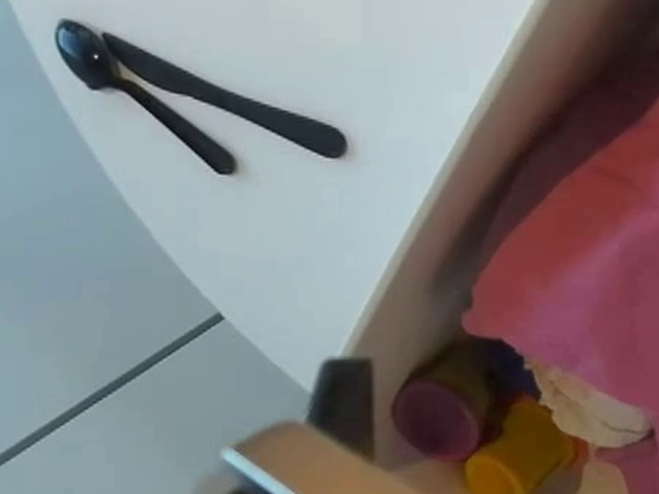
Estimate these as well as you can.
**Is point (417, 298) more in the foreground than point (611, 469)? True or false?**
True

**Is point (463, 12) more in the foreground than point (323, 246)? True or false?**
True

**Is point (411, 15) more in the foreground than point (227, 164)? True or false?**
True

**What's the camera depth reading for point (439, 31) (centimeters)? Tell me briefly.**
It's roughly 56.3 centimetres from the lens.

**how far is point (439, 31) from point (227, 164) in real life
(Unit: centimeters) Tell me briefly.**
Best guess: 18.9 centimetres.

